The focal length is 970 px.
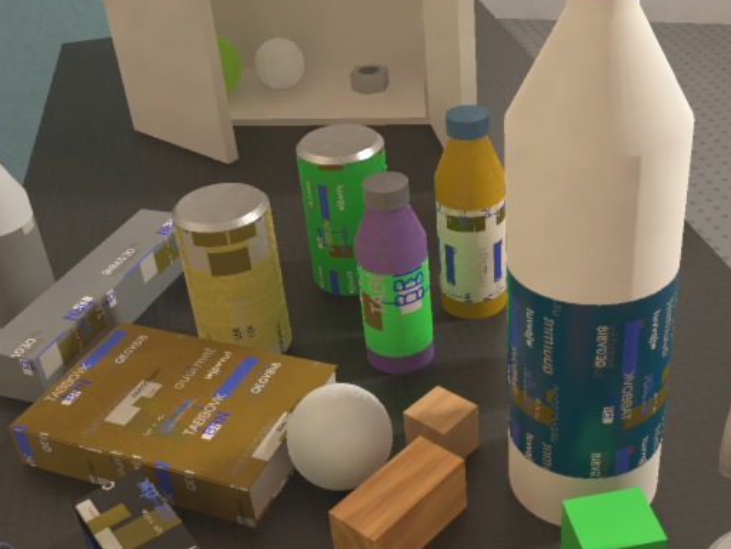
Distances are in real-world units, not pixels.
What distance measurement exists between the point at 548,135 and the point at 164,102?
667mm

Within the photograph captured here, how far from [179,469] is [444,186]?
264 mm

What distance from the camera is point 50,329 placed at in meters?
0.70

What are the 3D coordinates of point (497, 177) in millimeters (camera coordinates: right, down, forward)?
(92, -67, 678)

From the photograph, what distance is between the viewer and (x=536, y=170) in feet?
1.45

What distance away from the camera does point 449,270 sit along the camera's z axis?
0.72m

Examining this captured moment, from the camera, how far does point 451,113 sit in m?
0.67

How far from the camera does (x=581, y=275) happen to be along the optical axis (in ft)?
1.50

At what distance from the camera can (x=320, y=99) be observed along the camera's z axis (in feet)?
3.62

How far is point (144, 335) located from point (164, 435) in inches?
4.51

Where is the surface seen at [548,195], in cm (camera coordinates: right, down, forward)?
(8.4, -3.6, 44.2)

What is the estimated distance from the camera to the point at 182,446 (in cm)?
59.2

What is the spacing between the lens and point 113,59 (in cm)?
130.3

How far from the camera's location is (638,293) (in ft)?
1.51

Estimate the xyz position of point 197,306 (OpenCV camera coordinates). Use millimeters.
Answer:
(-116, 22, 679)
